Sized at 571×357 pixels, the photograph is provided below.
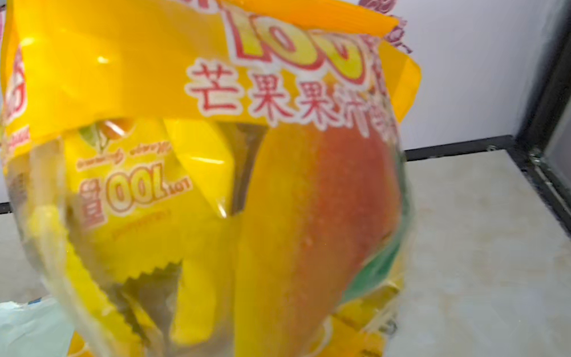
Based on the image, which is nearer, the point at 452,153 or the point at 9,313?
the point at 9,313

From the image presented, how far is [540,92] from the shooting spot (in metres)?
0.720

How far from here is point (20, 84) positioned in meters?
0.055

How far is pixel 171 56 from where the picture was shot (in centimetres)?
6.9

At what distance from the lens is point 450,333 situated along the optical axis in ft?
1.821

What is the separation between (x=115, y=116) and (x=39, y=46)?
17mm

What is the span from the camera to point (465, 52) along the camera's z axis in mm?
678

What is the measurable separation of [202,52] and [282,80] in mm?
18

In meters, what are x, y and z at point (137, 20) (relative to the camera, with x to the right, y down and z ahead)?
(-0.027, -0.028, 0.066)

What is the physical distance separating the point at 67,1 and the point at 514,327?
608 mm

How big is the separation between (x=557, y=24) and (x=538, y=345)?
1.310 ft

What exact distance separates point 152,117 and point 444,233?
0.627 metres

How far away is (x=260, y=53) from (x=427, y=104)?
690mm

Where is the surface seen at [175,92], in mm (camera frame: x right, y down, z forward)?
(-20, -15, 67)

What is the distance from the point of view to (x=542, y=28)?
670mm

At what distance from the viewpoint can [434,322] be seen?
0.564 meters

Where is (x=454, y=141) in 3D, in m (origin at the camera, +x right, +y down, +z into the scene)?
(0.272, -0.064, 0.783)

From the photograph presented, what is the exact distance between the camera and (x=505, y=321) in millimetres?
565

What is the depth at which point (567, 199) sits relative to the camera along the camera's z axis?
2.368 feet
